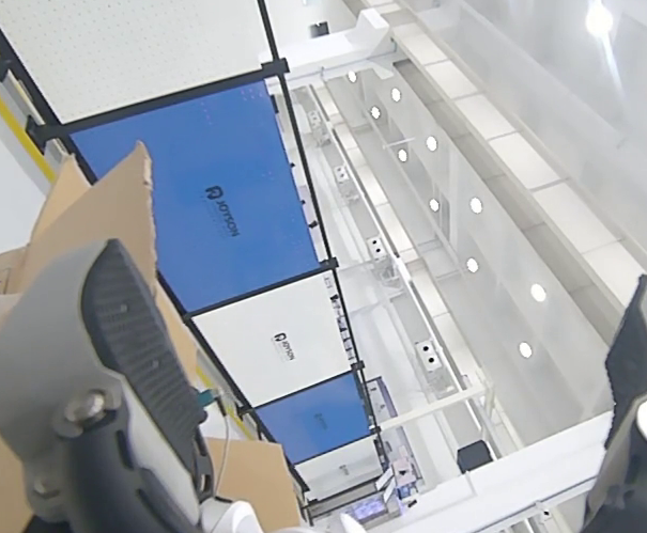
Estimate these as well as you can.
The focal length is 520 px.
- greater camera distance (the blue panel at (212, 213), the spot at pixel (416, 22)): The spot at pixel (416, 22).
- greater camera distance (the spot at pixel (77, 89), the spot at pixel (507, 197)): The spot at pixel (507, 197).
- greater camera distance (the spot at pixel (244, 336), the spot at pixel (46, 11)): The spot at pixel (244, 336).
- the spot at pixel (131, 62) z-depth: 2.4 m.
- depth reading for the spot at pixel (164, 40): 2.3 m.
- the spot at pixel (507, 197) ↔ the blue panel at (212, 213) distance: 4.5 m.
